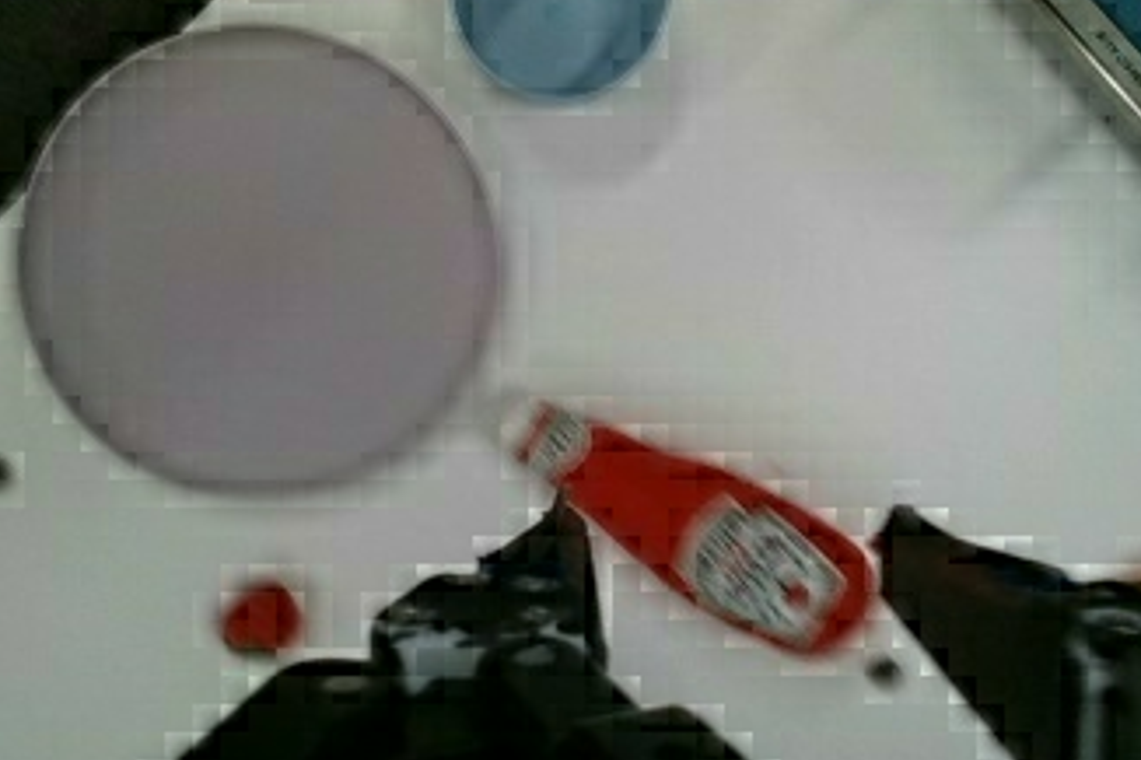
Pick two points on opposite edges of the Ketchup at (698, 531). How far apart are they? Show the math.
True size ≈ 19.1 cm
Edge pixels: (518, 441), (866, 615)
Size in the image = √((866 - 518)² + (615 - 441)²) = 389 px
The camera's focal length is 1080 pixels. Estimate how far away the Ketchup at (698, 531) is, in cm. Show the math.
Depth = focal length × true size / size in the image = 1080 × 19.1 / 389 = 53.0 cm
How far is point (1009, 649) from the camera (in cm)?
14.0
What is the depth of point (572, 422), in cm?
56.0
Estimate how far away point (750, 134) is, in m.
0.574
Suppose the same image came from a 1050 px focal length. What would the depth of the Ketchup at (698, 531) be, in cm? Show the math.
Depth = focal length × true size / size in the image = 1050 × 19.1 / 389 = 51.6 cm
